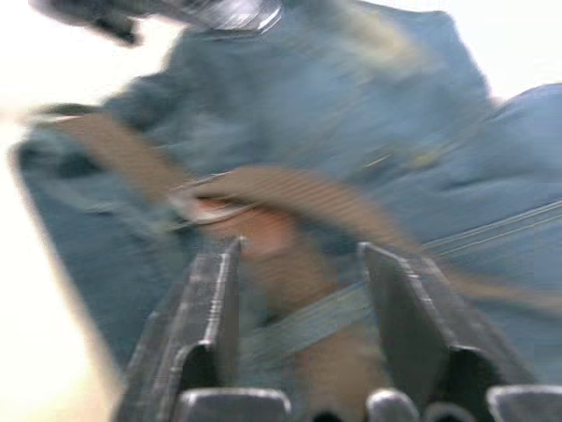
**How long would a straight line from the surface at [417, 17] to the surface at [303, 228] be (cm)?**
32

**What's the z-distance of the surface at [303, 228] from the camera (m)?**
0.15

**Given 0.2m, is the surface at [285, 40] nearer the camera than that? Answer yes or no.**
no

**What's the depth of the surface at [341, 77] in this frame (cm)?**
28

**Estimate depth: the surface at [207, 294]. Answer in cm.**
7

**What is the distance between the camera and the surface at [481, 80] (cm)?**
30

